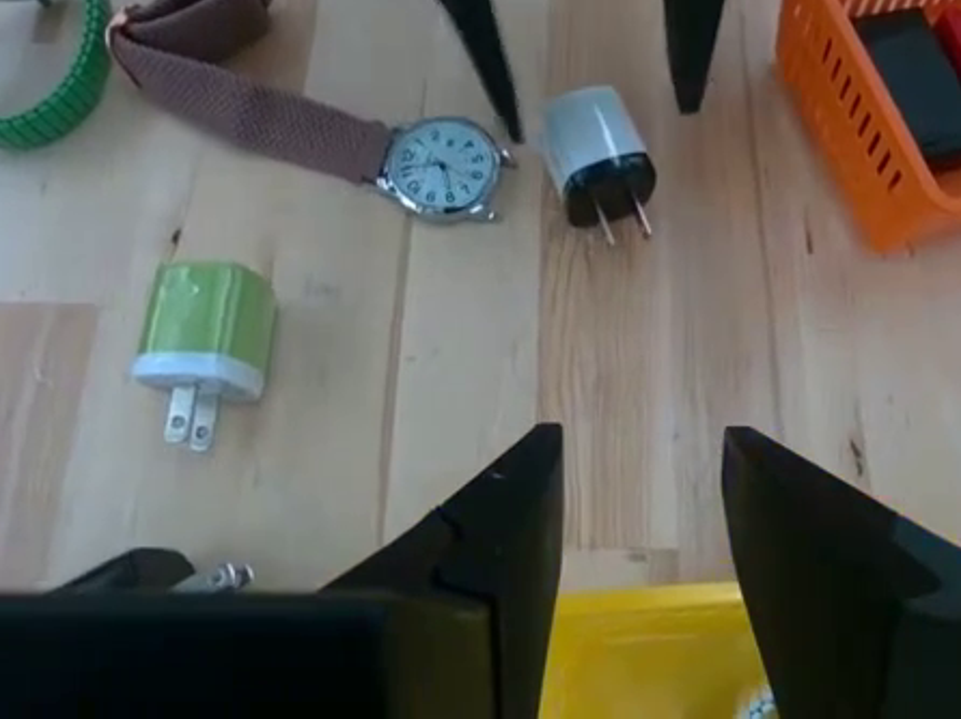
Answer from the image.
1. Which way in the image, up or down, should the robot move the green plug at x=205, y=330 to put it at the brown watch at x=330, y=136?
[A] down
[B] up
B
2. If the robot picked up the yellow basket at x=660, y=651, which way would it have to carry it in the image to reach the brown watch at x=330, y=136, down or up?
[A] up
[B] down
A
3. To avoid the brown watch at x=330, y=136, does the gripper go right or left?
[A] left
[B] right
B
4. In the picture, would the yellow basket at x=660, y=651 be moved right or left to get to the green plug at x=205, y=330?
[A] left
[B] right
A
